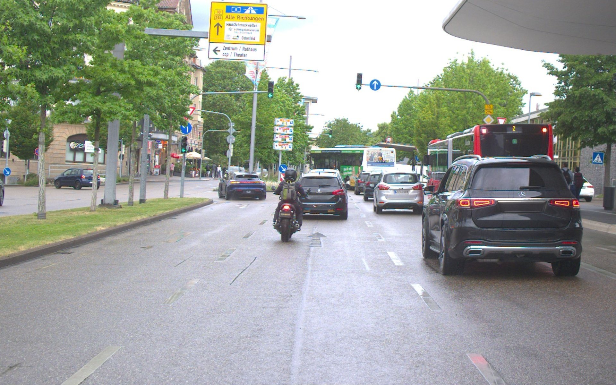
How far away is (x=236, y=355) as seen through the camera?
9279 millimetres

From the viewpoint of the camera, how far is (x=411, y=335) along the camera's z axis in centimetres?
1052

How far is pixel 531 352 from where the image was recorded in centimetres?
965

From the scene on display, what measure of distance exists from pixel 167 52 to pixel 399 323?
2975cm

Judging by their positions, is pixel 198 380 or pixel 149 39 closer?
pixel 198 380

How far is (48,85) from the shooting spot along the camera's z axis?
27.3 meters

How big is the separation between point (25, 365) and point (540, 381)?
3966mm

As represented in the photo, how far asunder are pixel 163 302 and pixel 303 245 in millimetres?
10326

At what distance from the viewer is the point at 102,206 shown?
34.1 m

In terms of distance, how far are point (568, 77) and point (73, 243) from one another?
53657mm

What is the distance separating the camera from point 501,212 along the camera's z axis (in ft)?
50.7

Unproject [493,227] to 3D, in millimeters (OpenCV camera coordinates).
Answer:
(2642, 547, 15481)

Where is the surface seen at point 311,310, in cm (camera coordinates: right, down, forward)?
(7, 135, 1226)

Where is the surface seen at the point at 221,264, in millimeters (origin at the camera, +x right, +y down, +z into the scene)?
(-1381, 1227, 17897)

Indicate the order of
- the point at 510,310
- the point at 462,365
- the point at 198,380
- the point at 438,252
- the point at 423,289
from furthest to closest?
1. the point at 438,252
2. the point at 423,289
3. the point at 510,310
4. the point at 462,365
5. the point at 198,380

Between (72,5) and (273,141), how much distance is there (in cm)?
5214

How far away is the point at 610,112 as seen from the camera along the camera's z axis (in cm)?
6662

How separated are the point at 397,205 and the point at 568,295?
24.3 meters

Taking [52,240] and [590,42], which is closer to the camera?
[52,240]

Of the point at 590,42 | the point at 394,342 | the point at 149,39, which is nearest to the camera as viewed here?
the point at 394,342

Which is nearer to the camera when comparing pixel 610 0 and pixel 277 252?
pixel 277 252

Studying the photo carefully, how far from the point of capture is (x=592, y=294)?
580 inches

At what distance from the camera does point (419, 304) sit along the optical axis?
42.6 feet
